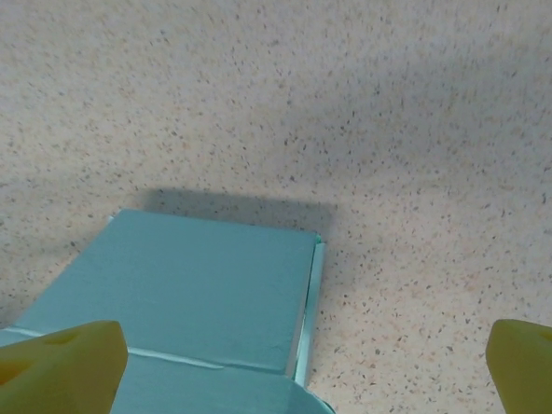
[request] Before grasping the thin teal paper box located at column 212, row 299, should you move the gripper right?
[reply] nope
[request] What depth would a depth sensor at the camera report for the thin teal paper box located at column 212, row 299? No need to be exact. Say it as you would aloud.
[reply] nineteen centimetres
